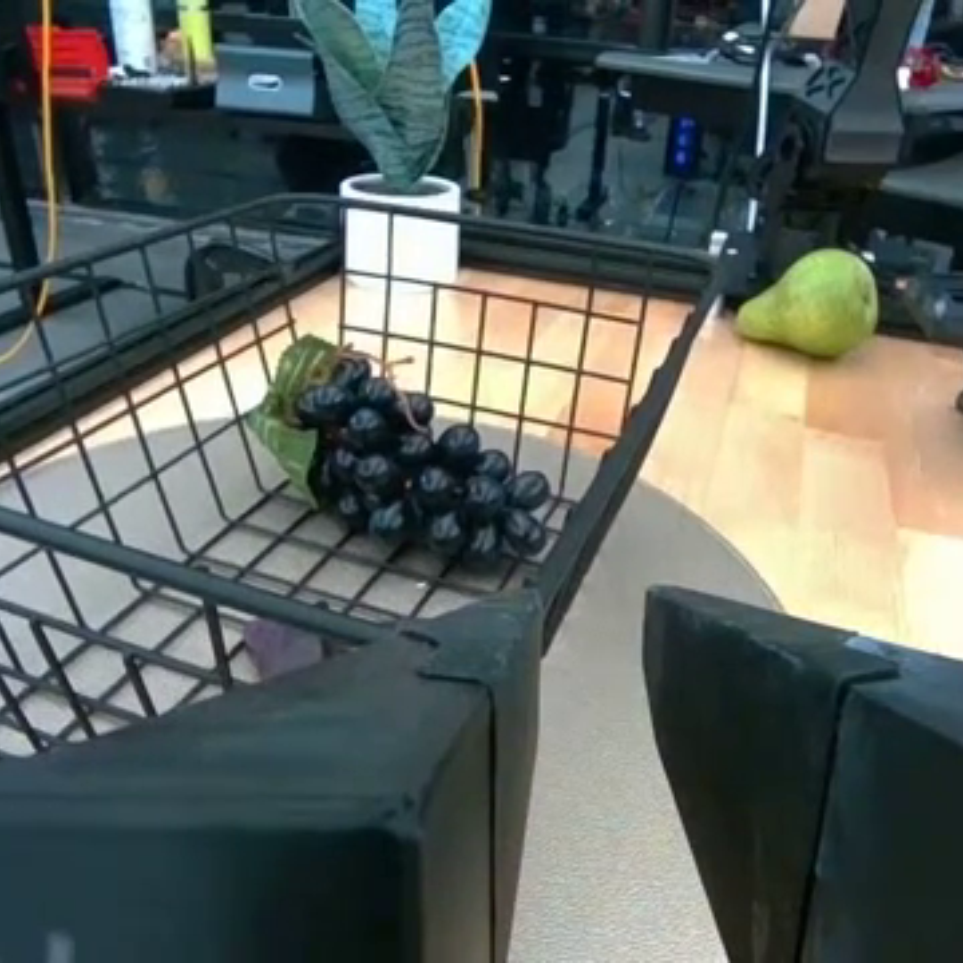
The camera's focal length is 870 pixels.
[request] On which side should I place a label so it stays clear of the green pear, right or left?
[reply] left
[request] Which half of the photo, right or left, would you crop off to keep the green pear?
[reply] left
